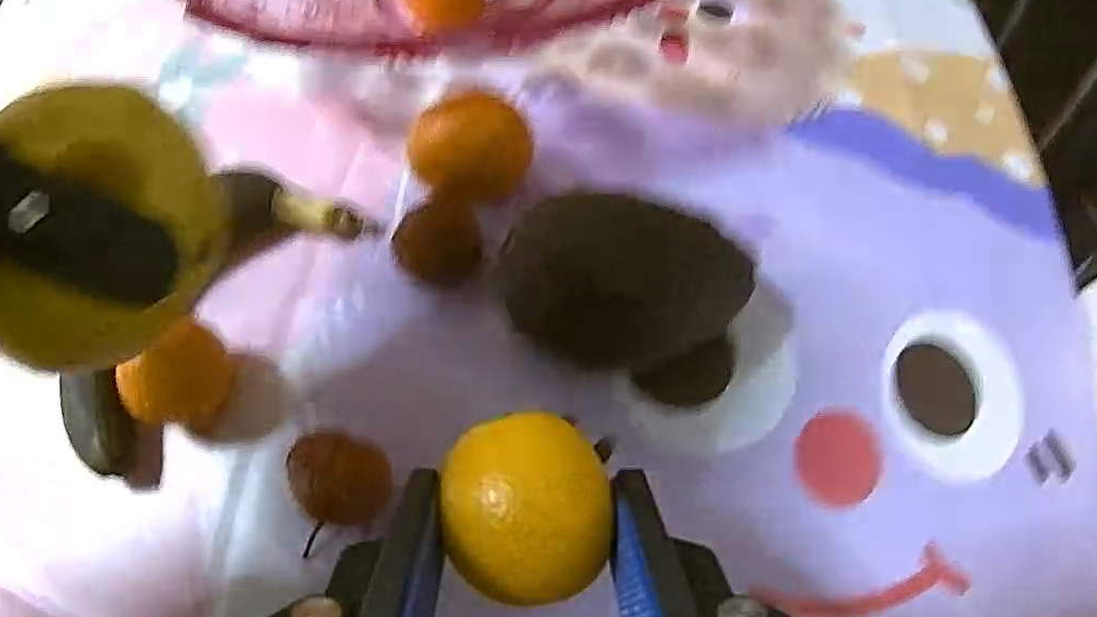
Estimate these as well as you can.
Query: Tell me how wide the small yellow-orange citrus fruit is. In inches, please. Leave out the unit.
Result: 1.1
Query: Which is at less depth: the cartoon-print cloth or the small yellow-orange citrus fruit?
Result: small yellow-orange citrus fruit
